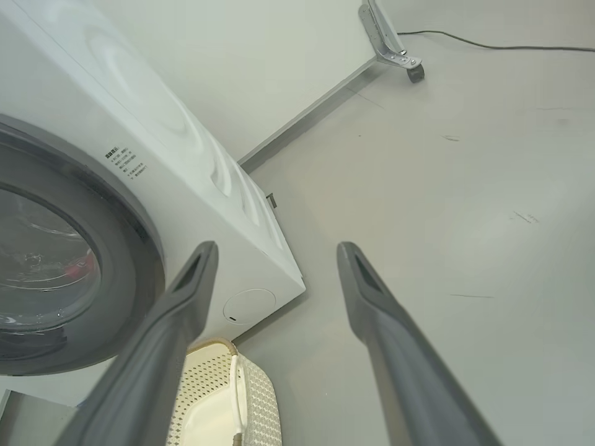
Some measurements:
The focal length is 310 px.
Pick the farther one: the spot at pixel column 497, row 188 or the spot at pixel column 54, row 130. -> the spot at pixel column 497, row 188
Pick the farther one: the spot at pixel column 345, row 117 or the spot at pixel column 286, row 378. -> the spot at pixel column 345, row 117
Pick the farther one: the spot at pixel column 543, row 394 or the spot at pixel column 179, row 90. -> the spot at pixel column 179, row 90
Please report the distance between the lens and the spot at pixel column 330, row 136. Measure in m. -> around 1.018m
